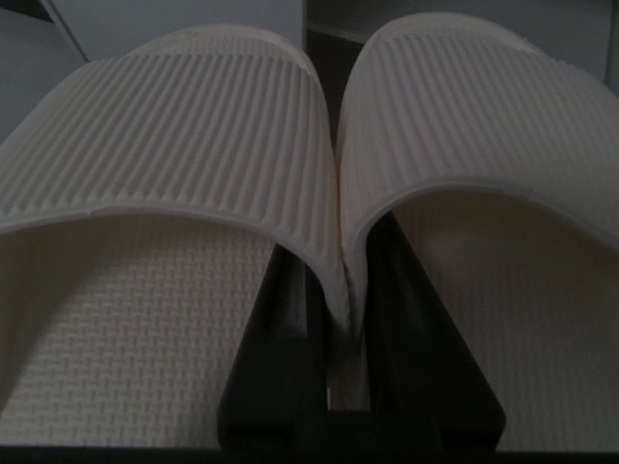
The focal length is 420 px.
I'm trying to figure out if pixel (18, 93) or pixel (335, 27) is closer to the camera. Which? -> It looks like pixel (335, 27) is nearer.
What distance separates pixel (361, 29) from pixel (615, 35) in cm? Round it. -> It's about 24 cm.
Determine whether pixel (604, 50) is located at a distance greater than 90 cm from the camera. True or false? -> False.
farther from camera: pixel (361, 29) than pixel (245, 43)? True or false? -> True.
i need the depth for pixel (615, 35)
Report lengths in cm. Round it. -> That's 39 cm.
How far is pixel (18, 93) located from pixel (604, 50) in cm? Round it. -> It comes to 98 cm.
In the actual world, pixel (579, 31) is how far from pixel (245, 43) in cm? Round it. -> approx 41 cm
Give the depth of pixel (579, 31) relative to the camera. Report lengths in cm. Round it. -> Somewhere near 41 cm.
